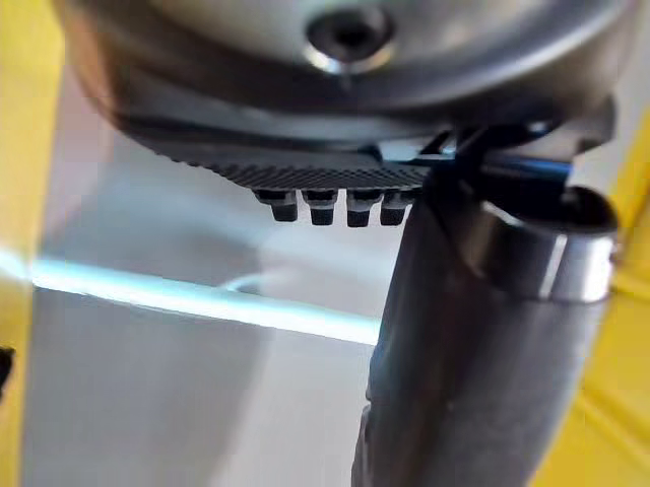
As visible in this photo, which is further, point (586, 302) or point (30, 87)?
point (30, 87)

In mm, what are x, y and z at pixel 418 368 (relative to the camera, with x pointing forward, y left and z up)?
(65, -17, -23)

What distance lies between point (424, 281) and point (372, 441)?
0.050 metres

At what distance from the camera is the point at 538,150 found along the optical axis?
0.056 metres

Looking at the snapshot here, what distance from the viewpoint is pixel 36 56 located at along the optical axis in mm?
199

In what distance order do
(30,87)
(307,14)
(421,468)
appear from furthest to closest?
(30,87)
(421,468)
(307,14)

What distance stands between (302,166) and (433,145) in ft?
0.095

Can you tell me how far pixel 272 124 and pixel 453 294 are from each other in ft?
0.147

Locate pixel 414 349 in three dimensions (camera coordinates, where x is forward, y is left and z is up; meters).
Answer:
(0.065, -0.016, -0.019)

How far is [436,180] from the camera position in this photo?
65mm

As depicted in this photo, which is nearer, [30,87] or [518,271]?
[518,271]

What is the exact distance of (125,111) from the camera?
0.052 meters

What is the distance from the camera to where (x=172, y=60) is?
0.157 feet

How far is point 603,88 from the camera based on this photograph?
0.049 m

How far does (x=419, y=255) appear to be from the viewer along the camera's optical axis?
0.063 m

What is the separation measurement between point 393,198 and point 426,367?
0.058m

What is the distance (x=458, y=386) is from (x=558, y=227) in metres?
0.035

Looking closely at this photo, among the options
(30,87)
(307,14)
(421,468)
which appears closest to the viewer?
(307,14)

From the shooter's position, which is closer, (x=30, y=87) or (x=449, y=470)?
(x=449, y=470)

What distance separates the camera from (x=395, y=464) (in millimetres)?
73

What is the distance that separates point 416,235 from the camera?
0.065m

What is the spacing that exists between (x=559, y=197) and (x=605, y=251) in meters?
0.011

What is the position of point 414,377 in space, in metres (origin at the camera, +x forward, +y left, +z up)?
(0.066, -0.016, -0.025)
